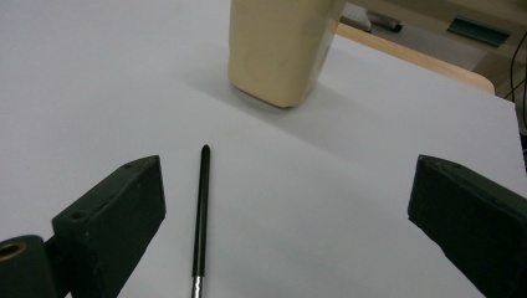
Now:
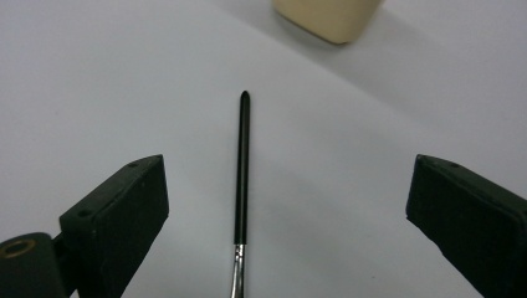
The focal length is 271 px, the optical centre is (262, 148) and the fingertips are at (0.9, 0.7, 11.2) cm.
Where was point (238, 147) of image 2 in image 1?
[197, 192]
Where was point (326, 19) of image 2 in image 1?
[271, 88]
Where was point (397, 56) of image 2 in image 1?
[334, 117]
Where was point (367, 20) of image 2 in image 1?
[304, 88]
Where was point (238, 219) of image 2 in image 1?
[197, 252]
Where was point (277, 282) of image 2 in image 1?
out of view
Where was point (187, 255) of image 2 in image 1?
[143, 293]
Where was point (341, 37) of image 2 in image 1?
[285, 102]
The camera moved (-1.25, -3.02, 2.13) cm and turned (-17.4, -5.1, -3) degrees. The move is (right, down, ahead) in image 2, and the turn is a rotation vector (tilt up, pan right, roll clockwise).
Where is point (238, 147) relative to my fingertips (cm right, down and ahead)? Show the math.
Match in image 1: (197, 192)
Lens distortion: small
Without the rotation = (197, 192) rotated by (17.4, 5.1, 3) degrees = (222, 106)
Disparity in y = 106 − 147 = -41 px
Pixels from centre = 106 − 148 = -42 px
Depth = (focal length × move down − pixels from centre × move ahead) / disparity = (271 × (-3.02) − (-42) × 2.13) / (-41) = (-818.42 − (-89.46)) / (-41) = -728.96 / (-41) = 17.8 cm
Right of the camera = (x − centre x) × depth / focal length = (238 − 262) × 17.8 / 271 = -1.6 cm
Down from the camera = (y − centre y) × depth / focal length = (147 − 148) × 17.8 / 271 = -0.1 cm
Offset = (right, down, depth) − fingertips = (-1.6, -0.1, 17.8) − (0.9, 0.7, 11.2) = (-2.5, -0.8, 6.6) cm
Is that point where the fingertips would close? no
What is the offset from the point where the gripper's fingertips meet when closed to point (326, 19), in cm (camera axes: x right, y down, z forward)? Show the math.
Match in image 1: (271, 88)
Lens distortion: small
Without the rotation = (271, 88) rotated by (17.4, 5.1, 3) degrees = (304, -7)
Disparity in y = -7 − 19 = -26 px
Pixels from centre = -7 − 148 = -155 px
Depth = (focal length × move down − pixels from centre × move ahead) / disparity = (271 × (-3.02) − (-155) × 2.13) / (-26) = (-818.42 − (-330.15)) / (-26) = -488.27 / (-26) = 18.8 cm
Right of the camera ≈ 4.4 cm
Down from the camera ≈ -9.1 cm
Offset = (right, down, depth) − fingertips = (4.4, -9.1, 18.8) − (0.9, 0.7, 11.2) = (3.5, -9.8, 7.6) cm
Is that point where the fingertips would close? no
